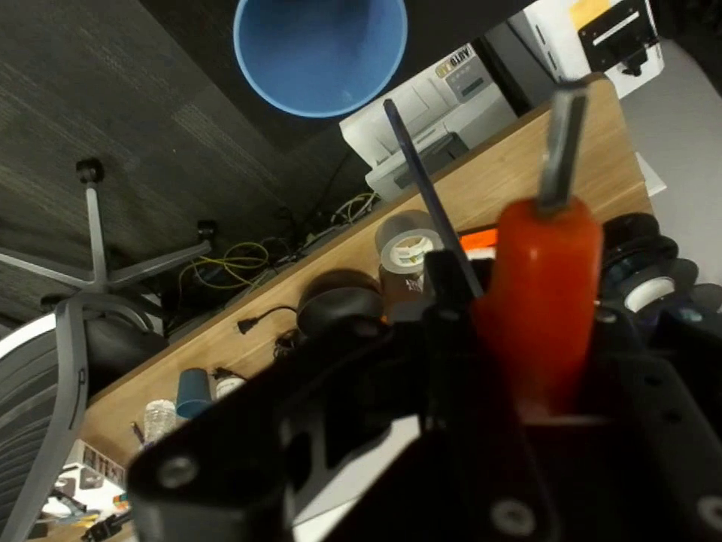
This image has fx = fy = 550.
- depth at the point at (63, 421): 47 inches
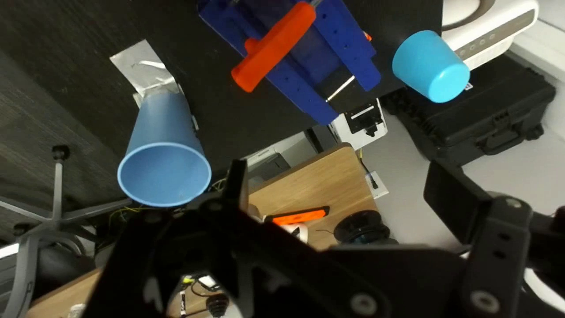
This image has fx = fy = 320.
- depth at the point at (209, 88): 17 inches
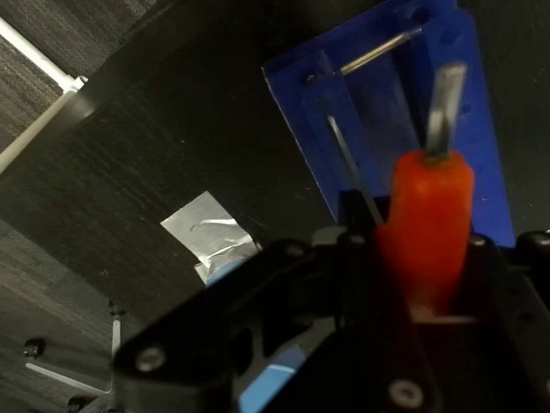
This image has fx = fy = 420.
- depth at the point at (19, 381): 73 inches
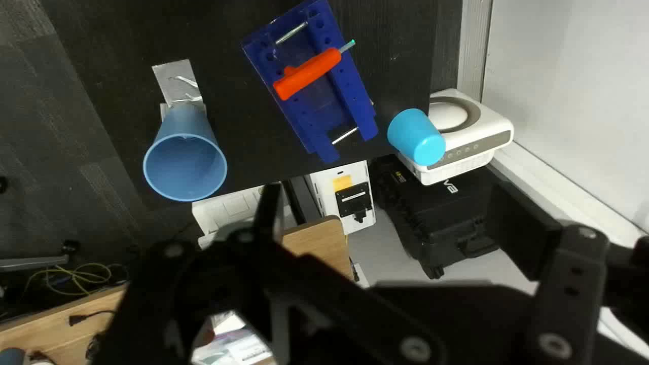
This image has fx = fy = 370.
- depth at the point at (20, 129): 53 inches
